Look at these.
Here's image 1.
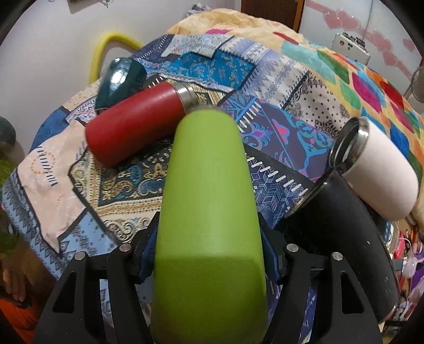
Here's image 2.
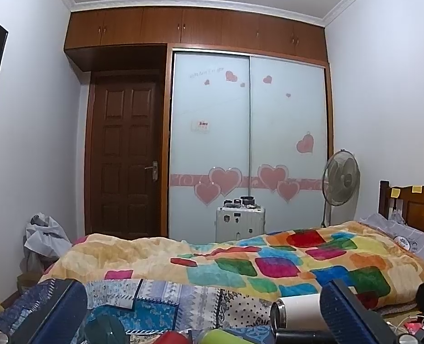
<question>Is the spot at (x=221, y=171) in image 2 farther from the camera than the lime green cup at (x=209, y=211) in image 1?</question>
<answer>Yes.</answer>
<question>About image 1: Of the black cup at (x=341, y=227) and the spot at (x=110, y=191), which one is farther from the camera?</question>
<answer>The spot at (x=110, y=191).</answer>
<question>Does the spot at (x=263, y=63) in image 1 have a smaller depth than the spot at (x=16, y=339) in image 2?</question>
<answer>No.</answer>
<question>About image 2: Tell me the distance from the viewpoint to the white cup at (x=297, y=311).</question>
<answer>Approximately 45.7 centimeters.</answer>
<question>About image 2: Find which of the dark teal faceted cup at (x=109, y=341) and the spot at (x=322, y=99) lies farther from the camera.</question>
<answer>The spot at (x=322, y=99).</answer>
